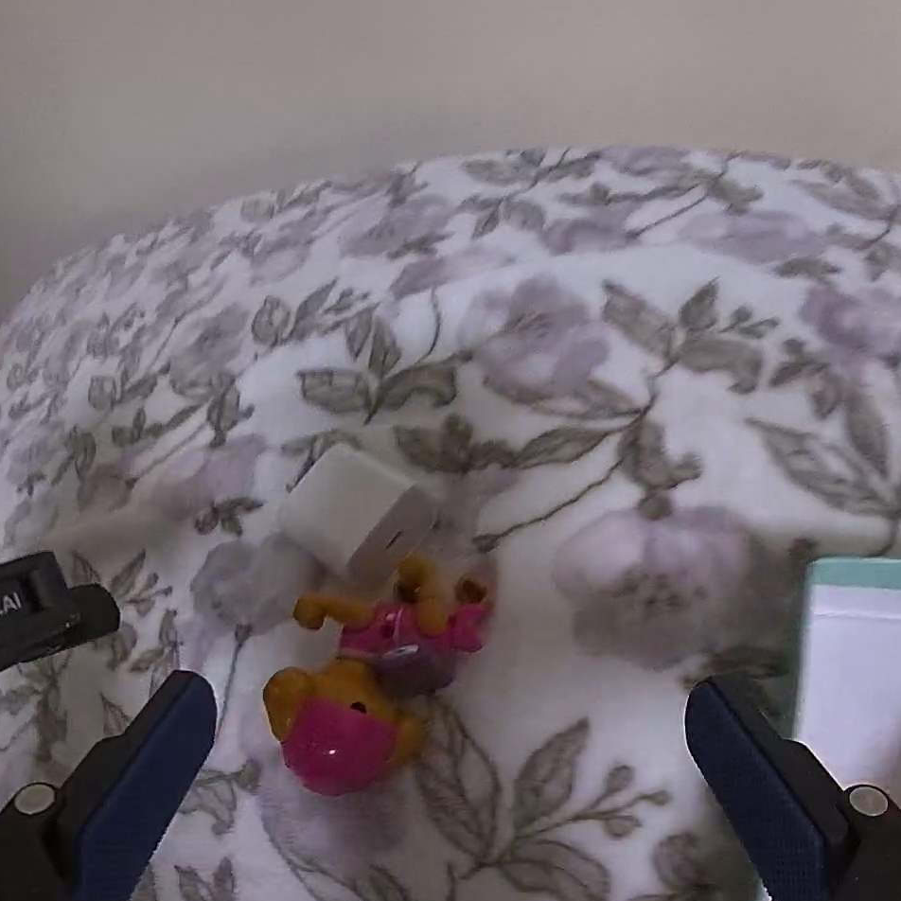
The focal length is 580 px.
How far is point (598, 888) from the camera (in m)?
0.136
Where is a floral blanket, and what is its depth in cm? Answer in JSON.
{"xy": [659, 376], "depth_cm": 21.6}
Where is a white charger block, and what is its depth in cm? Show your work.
Position in the image: (353, 512)
Endpoints: (321, 561), (392, 470)
Size in the image = sqrt((392 - 321)^2 + (561 - 470)^2) = 115 px
True size: about 4.0 cm
Depth = focal length * true size / size in the image = 580 * 4.0 / 115 = 20.2 cm
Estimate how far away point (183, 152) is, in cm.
44.7
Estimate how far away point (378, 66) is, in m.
0.327
